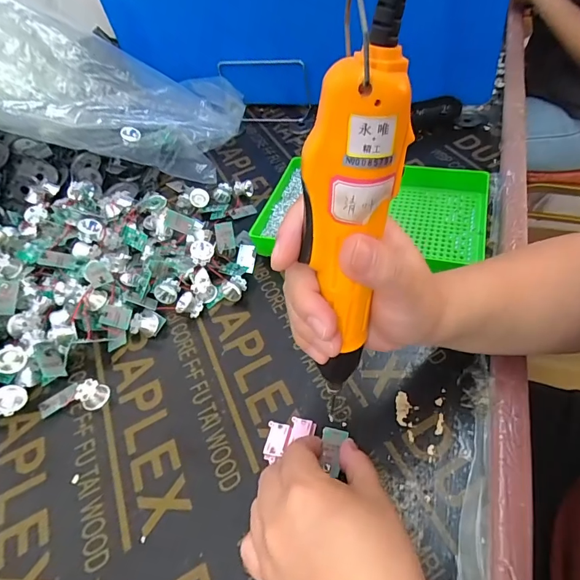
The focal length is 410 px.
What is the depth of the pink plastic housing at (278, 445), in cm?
32.1
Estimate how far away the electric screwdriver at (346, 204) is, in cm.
20.7
